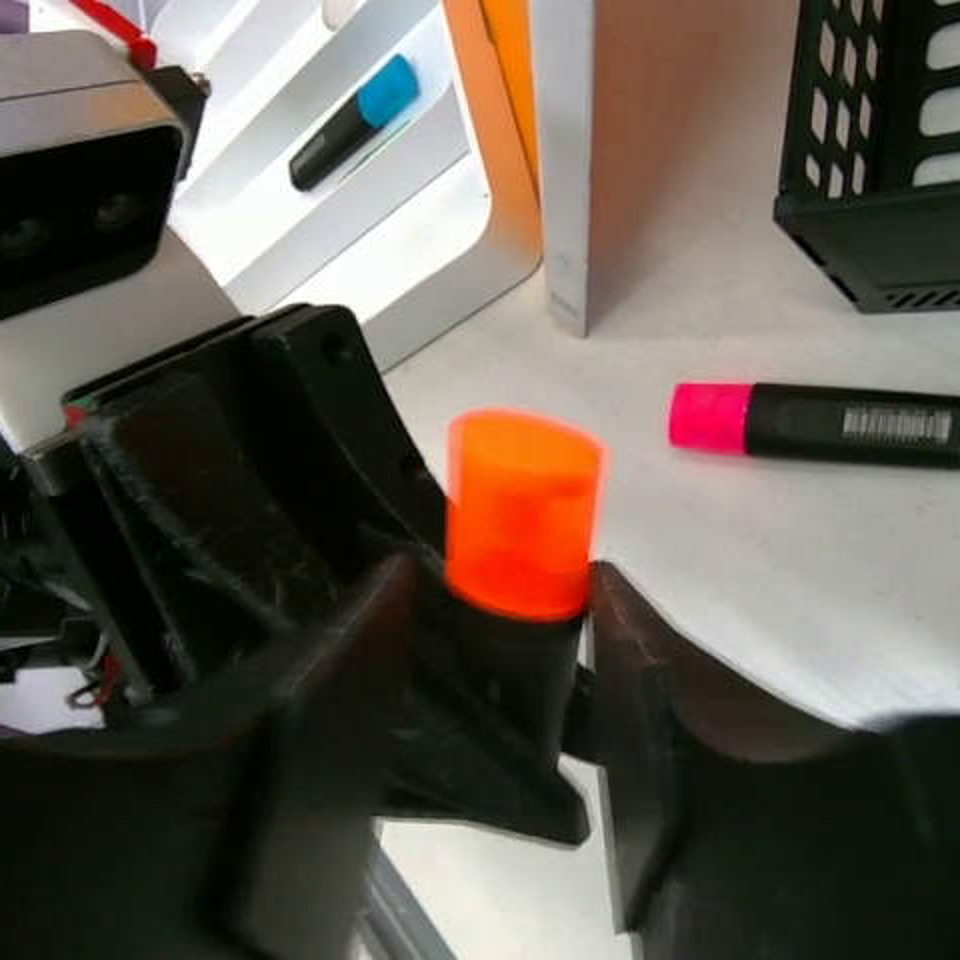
In image terms, which way, left or right, should the gripper shift to go from the blue-capped marker at <353, 121> over to the pink-capped marker at <823, 423>?
A) left B) right
B
If you push the pink-capped marker at <823, 423> sideways from its right side, as seen from the camera, does it move away from the gripper or toward the gripper?
A) away from the gripper B) toward the gripper
B
Shifting the gripper to the camera's right: is that moving closer to the blue-capped marker at <353, 121>?
A) yes B) no
B
